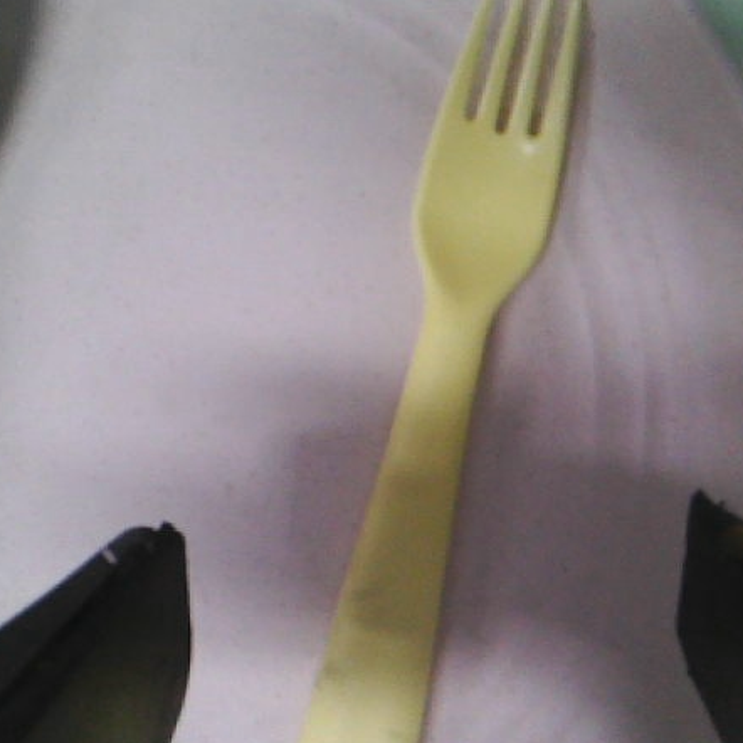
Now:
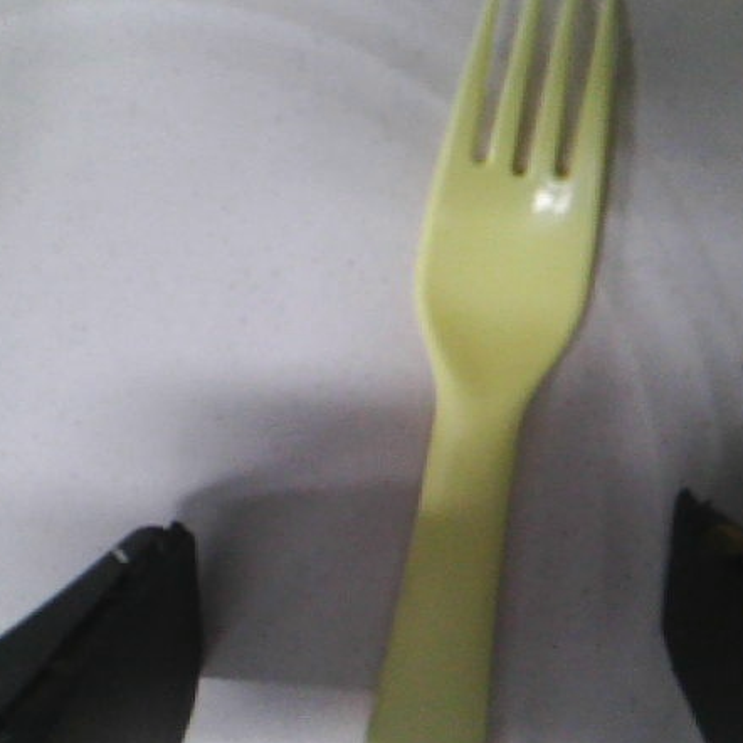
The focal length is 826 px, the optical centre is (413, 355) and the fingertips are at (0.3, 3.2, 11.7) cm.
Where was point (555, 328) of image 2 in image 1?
[523, 251]
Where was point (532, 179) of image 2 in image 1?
[510, 136]
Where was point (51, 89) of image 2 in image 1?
[128, 30]
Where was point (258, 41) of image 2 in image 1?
[301, 8]
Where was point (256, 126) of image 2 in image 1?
[294, 77]
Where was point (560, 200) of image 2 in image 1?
[531, 154]
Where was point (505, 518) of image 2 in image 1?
[469, 416]
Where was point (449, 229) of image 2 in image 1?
[445, 169]
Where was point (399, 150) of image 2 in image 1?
[407, 106]
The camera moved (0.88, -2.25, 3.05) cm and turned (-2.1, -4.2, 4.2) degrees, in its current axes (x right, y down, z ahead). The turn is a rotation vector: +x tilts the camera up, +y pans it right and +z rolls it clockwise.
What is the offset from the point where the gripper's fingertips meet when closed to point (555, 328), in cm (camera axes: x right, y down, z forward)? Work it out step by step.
Match in image 1: (523, 251)
Lens distortion: small
Corrected for the turn = (523, 251) rotated by (2.1, 4.2, -4.2) degrees = (577, 208)
Parallax in y = 208 - 328 = -120 px
Pixels from centre = 208 - 355 = -147 px
Depth = (focal length * move down - pixels from centre * move ahead) / parallax = (826 * (-2.25) - (-147) * 3.05) / (-120) = (-1858.5 - (-448.35)) / (-120) = -1410.15 / (-120) = 11.8 cm
Right of the camera = (x - centre x) * depth / focal length = (555 - 413) * 11.8 / 826 = 2.0 cm
Down from the camera = (y - centre y) * depth / focal length = (328 - 355) * 11.8 / 826 = -0.4 cm
Offset = (right, down, depth) - fingertips = (2.0, -0.4, 11.8) - (0.3, 3.2, 11.7) = (1.7, -3.6, 0.1) cm
Between the fingers? no
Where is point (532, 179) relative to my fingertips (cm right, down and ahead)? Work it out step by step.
Match in image 1: (510, 136)
Lens distortion: small
Corrected for the turn = (510, 136) rotated by (2.1, 4.2, -4.2) degrees = (555, 92)
Parallax in y = 92 - 179 = -87 px
Pixels from centre = 92 - 355 = -263 px
Depth = (focal length * move down - pixels from centre * move ahead) / parallax = (826 * (-2.25) - (-263) * 3.05) / (-87) = (-1858.5 - (-802.15)) / (-87) = -1056.35 / (-87) = 12.1 cm
Right of the camera = (x - centre x) * depth / focal length = (532 - 413) * 12.1 / 826 = 1.7 cm
Down from the camera = (y - centre y) * depth / focal length = (179 - 355) * 12.1 / 826 = -2.6 cm
Offset = (right, down, depth) - fingertips = (1.7, -2.6, 12.1) - (0.3, 3.2, 11.7) = (1.4, -5.8, 0.4) cm
Between the fingers? no
